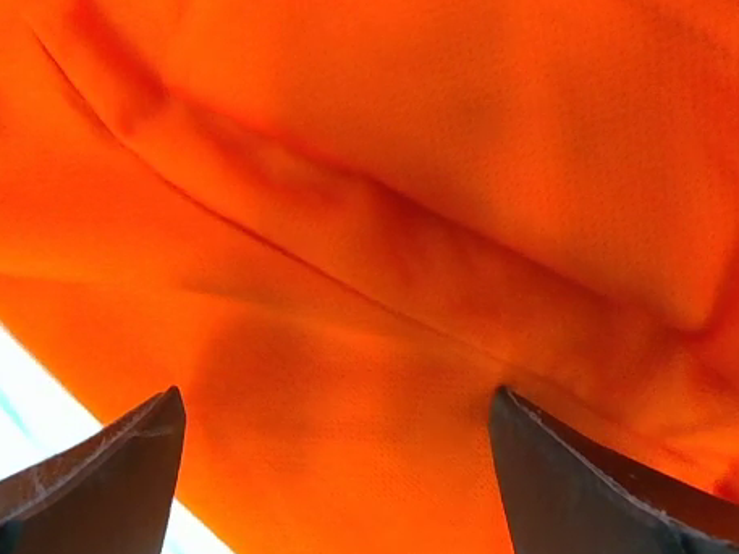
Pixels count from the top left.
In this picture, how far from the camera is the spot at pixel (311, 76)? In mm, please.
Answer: 134 mm
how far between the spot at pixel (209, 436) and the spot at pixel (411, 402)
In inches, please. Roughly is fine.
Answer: 2 in
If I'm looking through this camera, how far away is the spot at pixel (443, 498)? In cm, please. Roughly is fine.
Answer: 15 cm
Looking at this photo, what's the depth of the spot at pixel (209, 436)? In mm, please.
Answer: 155 mm
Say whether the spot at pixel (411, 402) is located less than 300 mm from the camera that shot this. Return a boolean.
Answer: true
